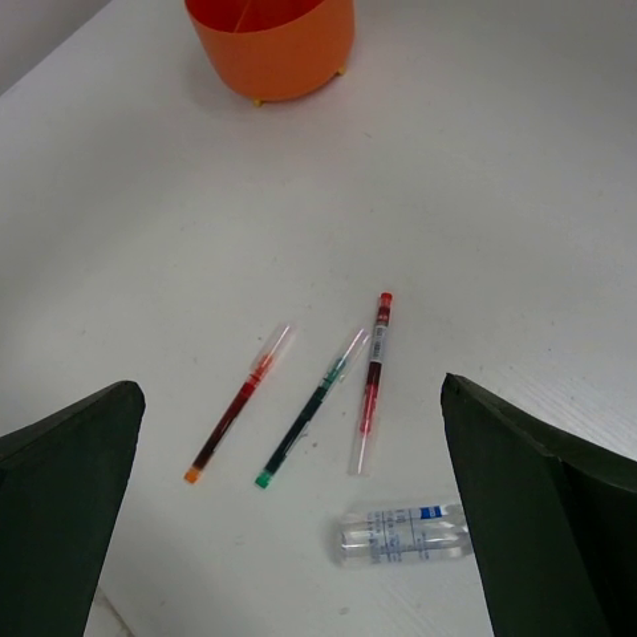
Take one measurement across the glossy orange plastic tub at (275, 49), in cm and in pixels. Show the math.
Real size ≈ 13.2 cm
Edge pixels: (206, 51), (349, 51)
Apparent size = 349 − 206 = 143 px
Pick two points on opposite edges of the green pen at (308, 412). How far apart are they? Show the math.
Real size ≈ 14.2 cm
Edge pixels: (260, 486), (364, 329)
Apparent size = √((364 − 260)² + (486 − 329)²) = 188 px
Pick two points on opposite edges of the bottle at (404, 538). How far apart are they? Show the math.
Real size ≈ 3.6 cm
Edge pixels: (402, 508), (406, 561)
Apparent size = √((406 − 402)² + (561 − 508)²) = 53 px
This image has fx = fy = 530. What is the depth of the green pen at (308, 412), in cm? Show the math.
Depth = focal length × real size / apparent size = 530 × 14.2 / 188 = 40.0 cm
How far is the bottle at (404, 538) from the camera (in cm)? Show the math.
Depth = focal length × real size / apparent size = 530 × 3.6 / 53 = 36.0 cm
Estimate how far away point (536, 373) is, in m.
0.377
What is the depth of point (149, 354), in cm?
44.2
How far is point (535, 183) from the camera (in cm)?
43.4
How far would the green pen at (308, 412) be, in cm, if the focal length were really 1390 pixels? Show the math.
Depth = focal length × real size / apparent size = 1390 × 14.2 / 188 = 105.0 cm
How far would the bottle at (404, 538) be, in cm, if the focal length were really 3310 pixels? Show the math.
Depth = focal length × real size / apparent size = 3310 × 3.6 / 53 = 224.8 cm
